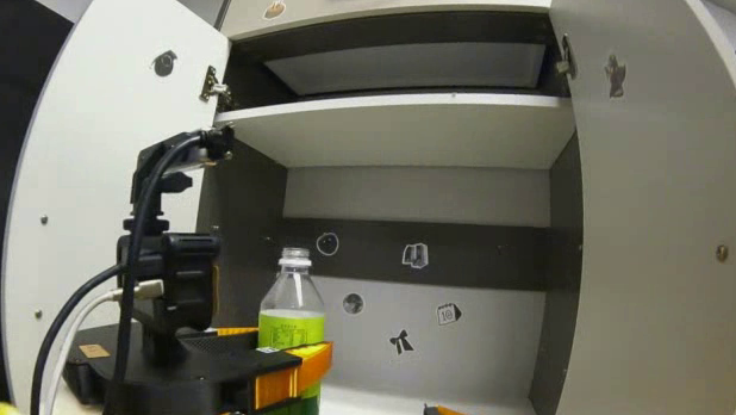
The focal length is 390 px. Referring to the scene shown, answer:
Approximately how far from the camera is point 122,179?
0.349 m

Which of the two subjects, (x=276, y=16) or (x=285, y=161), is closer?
(x=276, y=16)

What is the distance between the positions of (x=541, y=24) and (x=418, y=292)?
501mm

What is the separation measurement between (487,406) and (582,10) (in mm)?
582

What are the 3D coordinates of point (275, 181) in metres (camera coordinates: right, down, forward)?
(-0.166, -0.055, 0.678)

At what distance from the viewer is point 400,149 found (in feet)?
1.941

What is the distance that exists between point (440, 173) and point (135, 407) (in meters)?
0.585

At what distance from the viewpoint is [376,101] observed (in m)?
0.458

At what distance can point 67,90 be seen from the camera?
0.268 m

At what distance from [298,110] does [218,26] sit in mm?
253

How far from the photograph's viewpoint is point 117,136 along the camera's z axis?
340mm

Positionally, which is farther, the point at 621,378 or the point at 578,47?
the point at 578,47

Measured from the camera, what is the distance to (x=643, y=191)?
21.4 cm

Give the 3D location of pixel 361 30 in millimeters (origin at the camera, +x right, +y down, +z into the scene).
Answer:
(-3, -299, 512)

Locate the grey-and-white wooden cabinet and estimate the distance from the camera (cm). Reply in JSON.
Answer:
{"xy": [413, 130], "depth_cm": 52.0}

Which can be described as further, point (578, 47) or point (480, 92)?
point (480, 92)

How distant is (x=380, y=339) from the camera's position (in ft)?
1.938

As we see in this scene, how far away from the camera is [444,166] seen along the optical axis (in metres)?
0.642
